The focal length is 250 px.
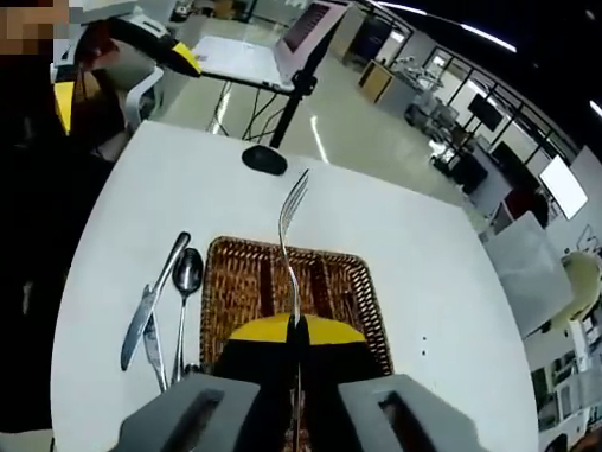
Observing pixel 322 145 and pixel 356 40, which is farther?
pixel 356 40

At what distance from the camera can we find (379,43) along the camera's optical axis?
4.752m

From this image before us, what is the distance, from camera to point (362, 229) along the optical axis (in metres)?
0.550

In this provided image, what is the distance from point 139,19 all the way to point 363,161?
2731mm

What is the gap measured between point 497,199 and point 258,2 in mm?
6470

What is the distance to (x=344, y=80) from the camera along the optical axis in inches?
193.03

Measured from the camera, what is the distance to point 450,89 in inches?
180.47

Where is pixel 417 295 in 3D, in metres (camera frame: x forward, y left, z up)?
(0.492, -0.254, -0.155)

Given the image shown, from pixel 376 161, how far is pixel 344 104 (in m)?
1.510

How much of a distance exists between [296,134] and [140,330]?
2468 millimetres

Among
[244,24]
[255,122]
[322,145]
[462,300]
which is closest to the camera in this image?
[462,300]

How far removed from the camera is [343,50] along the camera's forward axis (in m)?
5.025

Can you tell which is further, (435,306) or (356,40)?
(356,40)

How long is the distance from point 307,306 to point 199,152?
372 mm

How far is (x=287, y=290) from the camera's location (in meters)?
0.374

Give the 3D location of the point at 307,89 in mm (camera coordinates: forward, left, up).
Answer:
(656, -22, 397)

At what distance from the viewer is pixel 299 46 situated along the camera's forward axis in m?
0.501

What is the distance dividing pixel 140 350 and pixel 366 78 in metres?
5.731

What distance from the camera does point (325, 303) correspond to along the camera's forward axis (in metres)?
0.361

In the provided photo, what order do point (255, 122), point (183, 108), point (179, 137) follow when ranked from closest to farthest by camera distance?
point (179, 137) < point (183, 108) < point (255, 122)

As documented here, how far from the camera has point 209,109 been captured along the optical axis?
2095mm

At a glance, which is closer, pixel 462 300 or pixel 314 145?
pixel 462 300

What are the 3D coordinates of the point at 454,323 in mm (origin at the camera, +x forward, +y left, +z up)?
(487, -366, -238)
